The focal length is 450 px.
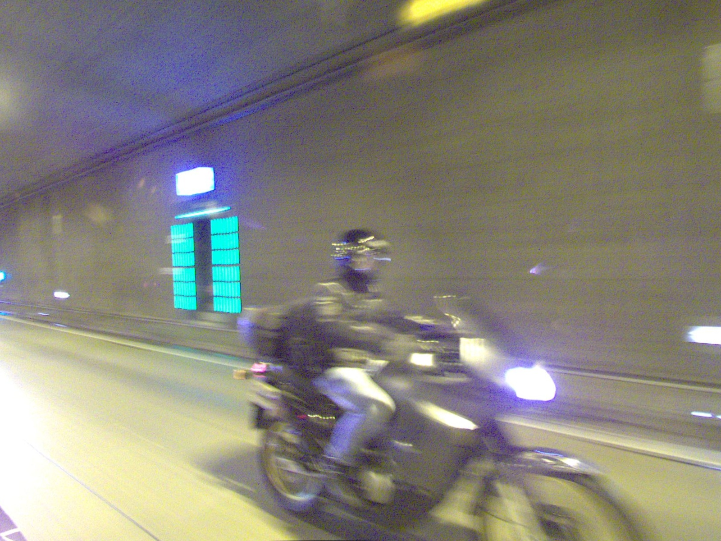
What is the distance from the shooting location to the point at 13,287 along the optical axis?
2083 cm

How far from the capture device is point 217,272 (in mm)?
11314

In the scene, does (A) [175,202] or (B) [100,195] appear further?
(B) [100,195]

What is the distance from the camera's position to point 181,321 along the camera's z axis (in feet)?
37.3

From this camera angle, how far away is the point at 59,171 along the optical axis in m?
15.3

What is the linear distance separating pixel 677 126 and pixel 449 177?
8.75 feet

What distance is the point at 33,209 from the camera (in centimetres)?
1838

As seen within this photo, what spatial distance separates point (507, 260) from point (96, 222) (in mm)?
13556

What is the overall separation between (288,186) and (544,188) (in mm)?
4778

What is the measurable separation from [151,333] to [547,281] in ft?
28.4

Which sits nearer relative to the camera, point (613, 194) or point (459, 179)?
point (613, 194)

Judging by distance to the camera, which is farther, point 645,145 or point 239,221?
point 239,221

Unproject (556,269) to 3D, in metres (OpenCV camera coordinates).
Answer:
(2.52, -0.01, 5.98)

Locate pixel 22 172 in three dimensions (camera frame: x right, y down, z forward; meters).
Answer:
(-12.63, -3.57, 15.95)

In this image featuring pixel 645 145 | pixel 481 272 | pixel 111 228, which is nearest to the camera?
pixel 645 145

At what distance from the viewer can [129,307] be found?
13.1 metres

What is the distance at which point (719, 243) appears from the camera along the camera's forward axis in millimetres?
5013

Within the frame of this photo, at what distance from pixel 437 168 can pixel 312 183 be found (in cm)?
257

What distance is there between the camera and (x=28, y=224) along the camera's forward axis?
18.9 m

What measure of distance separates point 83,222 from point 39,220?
15.8 ft

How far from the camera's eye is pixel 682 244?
522cm

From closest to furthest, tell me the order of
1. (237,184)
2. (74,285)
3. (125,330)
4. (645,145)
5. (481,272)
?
(645,145) → (481,272) → (237,184) → (125,330) → (74,285)

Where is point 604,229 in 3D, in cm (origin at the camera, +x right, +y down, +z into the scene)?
(292, -48, 562)
